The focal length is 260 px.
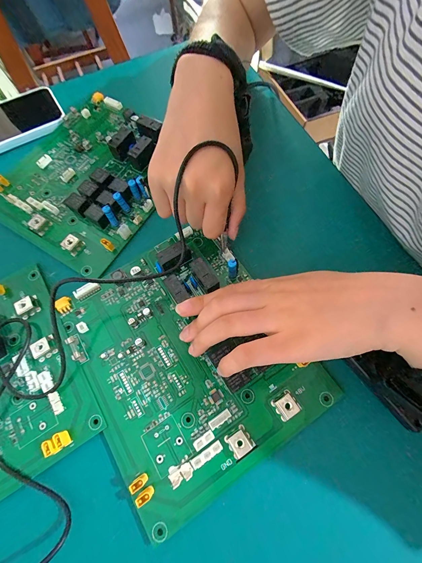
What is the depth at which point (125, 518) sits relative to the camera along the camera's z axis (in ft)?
0.615

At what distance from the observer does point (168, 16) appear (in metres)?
1.531

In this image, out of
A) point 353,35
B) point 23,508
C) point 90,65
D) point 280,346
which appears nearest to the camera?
point 280,346

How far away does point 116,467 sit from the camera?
0.636ft

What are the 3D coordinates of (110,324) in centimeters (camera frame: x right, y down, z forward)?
(-9.1, 3.9, 23.3)

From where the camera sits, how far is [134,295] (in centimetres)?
24.2

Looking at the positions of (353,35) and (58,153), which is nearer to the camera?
(353,35)

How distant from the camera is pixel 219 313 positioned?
184 mm

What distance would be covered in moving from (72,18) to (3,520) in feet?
3.461

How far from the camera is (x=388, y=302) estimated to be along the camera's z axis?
0.482 feet

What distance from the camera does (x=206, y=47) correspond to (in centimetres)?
20.1

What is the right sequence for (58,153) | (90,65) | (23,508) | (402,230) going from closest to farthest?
(23,508), (402,230), (58,153), (90,65)

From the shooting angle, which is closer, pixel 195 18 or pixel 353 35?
pixel 353 35

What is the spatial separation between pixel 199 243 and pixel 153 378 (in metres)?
0.133

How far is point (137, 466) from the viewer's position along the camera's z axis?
19.2 centimetres

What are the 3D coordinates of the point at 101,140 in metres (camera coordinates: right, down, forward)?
(-0.131, -0.169, 0.305)

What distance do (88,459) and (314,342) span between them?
0.191 meters

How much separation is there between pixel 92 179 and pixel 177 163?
0.127 metres

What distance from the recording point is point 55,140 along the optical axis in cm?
31.1

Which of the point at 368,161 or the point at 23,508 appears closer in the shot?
the point at 23,508

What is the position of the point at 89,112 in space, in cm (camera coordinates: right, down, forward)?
(-15.2, -21.2, 31.9)

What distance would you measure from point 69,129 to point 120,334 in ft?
0.865

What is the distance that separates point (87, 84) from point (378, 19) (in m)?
0.343
